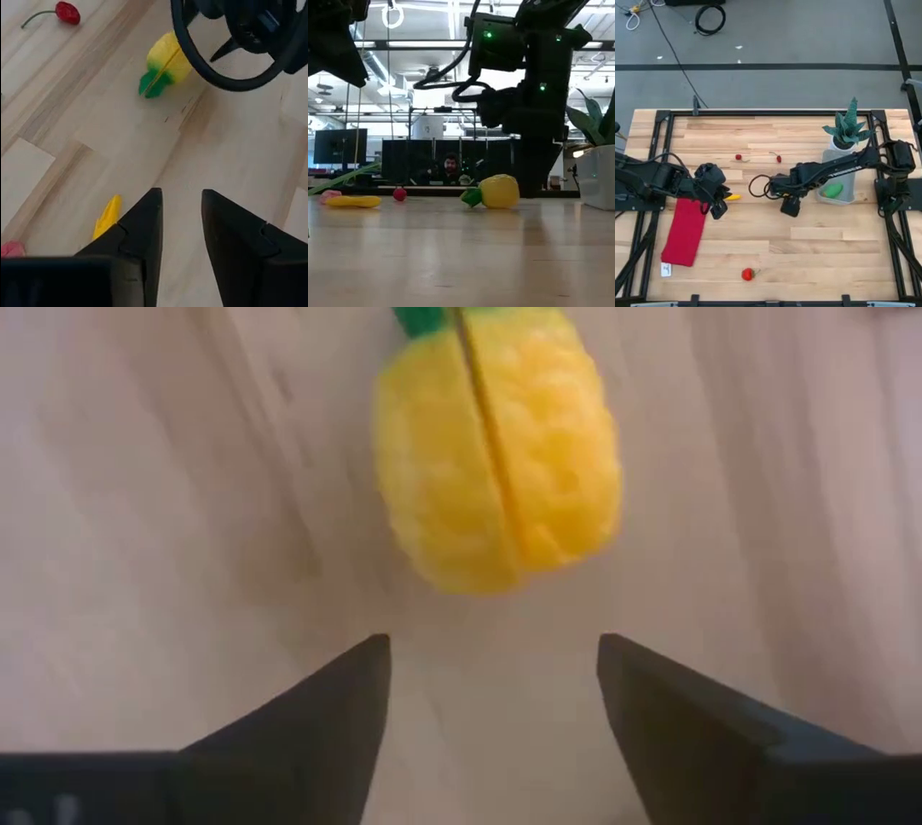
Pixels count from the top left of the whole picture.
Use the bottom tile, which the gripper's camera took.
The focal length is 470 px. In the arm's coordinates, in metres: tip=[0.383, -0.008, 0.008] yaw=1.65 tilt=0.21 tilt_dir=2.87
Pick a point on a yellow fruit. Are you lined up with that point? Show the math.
Yellow fruit: at (495, 444)
Going straight down, the gripper lands at: (490, 624)
Error right in the image ≈ -0.006 m
Error up in the image ≈ 0.044 m
Image right, in the arm's axes = (cos(yaw), sin(yaw)) = (cos(1.65), sin(1.65)) = (-0.079, 0.997)
Image up, in the arm's axes = (-sin(yaw), cos(yaw)) = (-0.997, -0.079)
Move = error right · image right + error up · image up = -0.006 · (-0.079, 0.997) + 0.044 · (-0.997, -0.079) = (-0.043, -0.009) m
Goal = tip + move = (0.383, -0.008) + (-0.043, -0.009) = (0.340, -0.017) m
Length of the move = √((-0.043)² + (-0.009)²) = 0.044 m
Lined up (within 0.02 m)? 0.044 ≥ 0.02, so no
